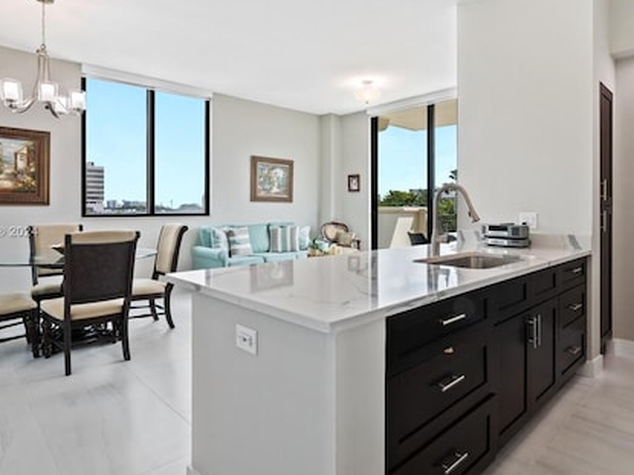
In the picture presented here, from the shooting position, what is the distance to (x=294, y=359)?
3.81ft

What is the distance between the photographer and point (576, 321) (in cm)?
261

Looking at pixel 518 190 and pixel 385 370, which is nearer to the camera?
pixel 385 370

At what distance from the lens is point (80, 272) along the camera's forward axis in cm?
302

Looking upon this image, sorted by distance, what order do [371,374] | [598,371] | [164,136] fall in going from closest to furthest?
[371,374] → [598,371] → [164,136]

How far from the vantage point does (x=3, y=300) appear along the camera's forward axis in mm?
3306

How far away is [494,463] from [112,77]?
18.0 ft

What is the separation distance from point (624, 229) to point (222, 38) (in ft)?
12.8

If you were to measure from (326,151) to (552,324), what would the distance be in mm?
5903

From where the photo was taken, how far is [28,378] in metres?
2.89

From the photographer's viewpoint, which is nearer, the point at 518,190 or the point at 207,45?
the point at 518,190

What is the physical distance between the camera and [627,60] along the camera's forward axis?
3135mm

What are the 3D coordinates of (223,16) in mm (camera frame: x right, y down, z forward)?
(-799, -1916, 3787)

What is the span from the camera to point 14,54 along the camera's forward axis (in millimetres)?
4663

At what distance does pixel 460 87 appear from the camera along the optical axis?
11.1 feet

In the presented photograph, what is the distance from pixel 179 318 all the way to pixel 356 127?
14.8 feet

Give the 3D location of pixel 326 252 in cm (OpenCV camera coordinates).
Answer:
(13, 20, 570)

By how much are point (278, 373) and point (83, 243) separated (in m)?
2.33

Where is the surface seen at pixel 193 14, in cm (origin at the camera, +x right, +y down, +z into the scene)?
(-105, -191, 376)

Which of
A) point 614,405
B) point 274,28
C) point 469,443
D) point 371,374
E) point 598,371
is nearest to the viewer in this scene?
point 371,374

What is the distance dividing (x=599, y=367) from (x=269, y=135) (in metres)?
5.57

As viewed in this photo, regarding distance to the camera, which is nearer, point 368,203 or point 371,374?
point 371,374

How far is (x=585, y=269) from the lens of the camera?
2752 mm
